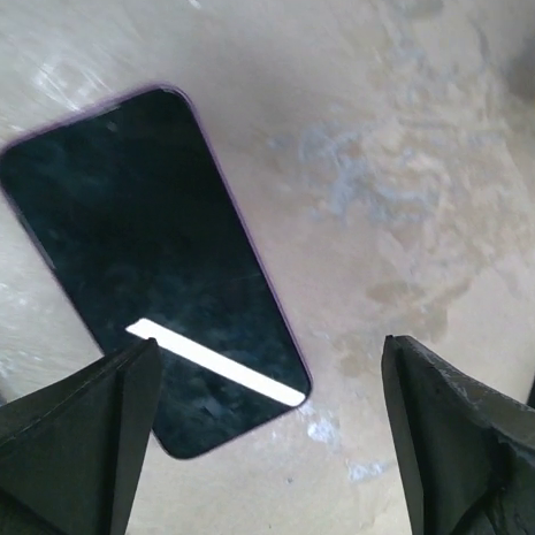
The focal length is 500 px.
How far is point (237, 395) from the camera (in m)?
0.212
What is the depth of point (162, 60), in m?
0.174
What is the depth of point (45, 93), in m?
0.168
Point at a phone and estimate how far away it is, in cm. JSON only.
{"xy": [111, 181], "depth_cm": 17.3}
